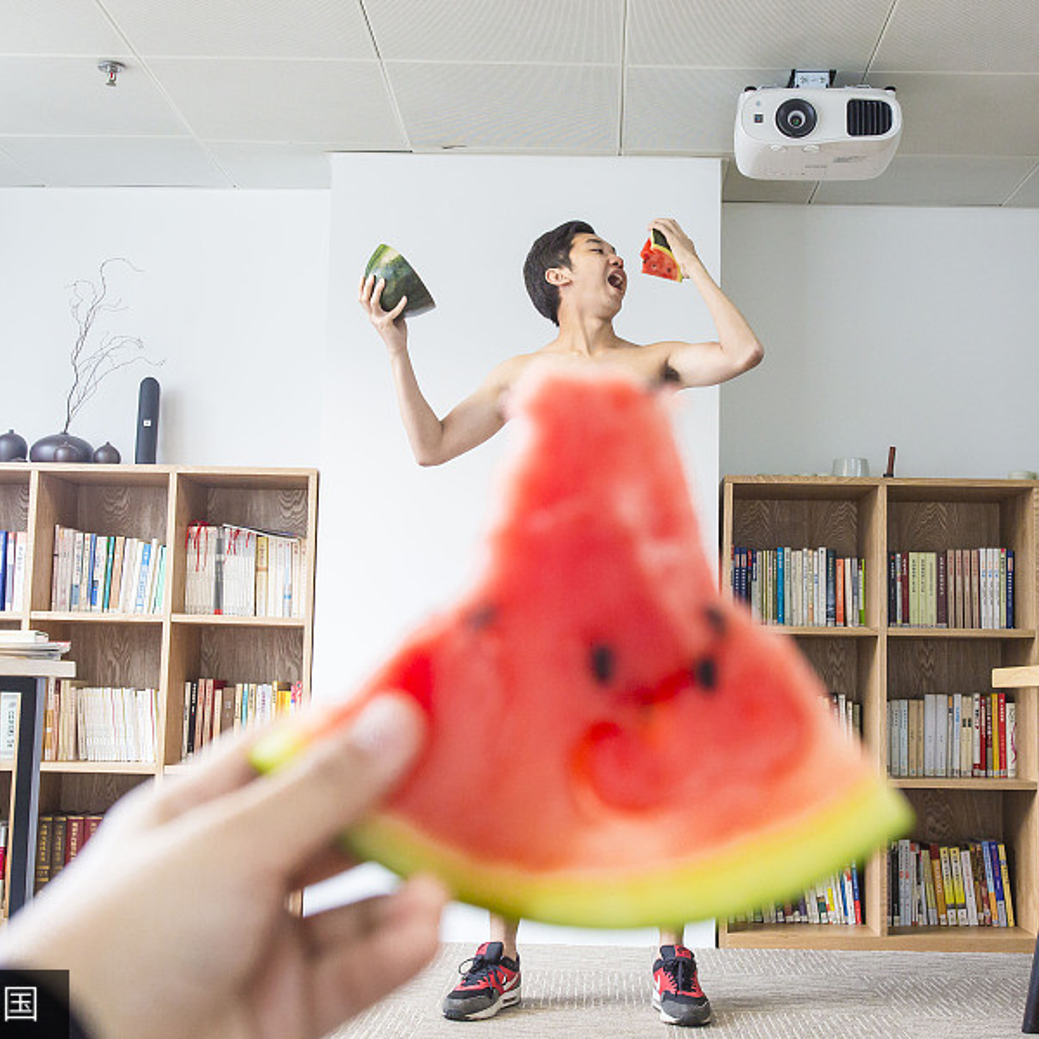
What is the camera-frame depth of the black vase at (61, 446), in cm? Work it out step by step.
Edge pixels: (29, 448), (94, 449)
Actual size across the line of sight ~ 20.3 cm
Size in pixels = sqrt((94 - 29)**2 + (449 - 448)**2) = 65 px
Focal length ~ 1260 px
Distance = focal length * actual size / size in pixels = 1260 * 20.3 / 65 = 393.5 cm
